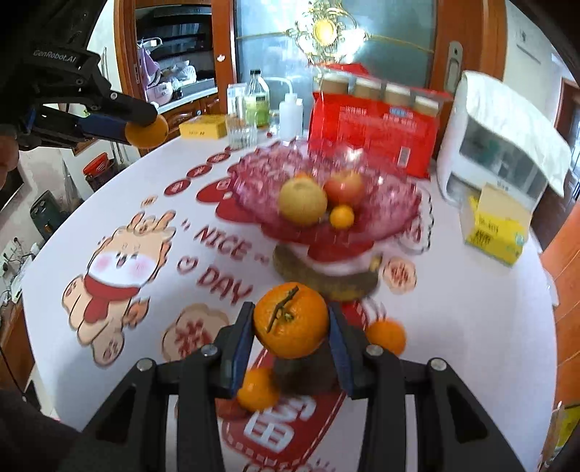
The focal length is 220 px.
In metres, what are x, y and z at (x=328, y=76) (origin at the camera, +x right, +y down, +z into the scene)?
(0.076, -0.352, 0.343)

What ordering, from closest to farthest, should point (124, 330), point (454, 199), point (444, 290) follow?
point (124, 330) < point (444, 290) < point (454, 199)

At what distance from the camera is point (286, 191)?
29.1cm

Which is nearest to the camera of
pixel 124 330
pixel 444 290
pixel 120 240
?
pixel 124 330

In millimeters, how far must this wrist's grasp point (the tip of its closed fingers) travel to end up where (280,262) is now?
128

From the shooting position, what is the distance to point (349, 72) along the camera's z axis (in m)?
0.335

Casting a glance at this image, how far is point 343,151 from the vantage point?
38.0cm

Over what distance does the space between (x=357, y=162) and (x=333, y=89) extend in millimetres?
167

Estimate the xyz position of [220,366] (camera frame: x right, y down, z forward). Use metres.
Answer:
(-0.026, 0.043, 0.071)

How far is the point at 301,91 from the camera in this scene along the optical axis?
0.538 metres

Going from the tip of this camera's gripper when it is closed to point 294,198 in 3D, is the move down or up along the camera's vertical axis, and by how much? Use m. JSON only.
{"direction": "up", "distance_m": 0.103}

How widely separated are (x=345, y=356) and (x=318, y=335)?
0.024m

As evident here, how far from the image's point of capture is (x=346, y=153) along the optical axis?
1.243 ft

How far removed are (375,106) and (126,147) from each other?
1.582 metres

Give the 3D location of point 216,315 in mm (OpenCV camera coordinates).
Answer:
(-84, 74, 233)

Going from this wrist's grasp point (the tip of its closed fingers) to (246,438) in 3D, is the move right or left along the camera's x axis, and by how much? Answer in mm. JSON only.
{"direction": "left", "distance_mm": 43}

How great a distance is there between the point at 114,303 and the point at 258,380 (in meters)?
0.236

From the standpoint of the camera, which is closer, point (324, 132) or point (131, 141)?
point (131, 141)

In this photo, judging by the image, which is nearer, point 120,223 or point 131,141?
point 131,141

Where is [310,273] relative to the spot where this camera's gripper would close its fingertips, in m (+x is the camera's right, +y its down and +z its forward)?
(0.020, -0.012, 0.108)

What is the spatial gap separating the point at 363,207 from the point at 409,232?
0.087 metres

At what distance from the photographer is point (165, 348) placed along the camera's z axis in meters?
0.202

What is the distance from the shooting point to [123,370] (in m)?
0.176

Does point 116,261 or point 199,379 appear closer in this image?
point 199,379

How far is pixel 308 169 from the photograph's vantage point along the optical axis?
39.0 centimetres

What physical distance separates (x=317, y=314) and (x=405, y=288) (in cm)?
20.4

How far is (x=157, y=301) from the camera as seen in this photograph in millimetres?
240
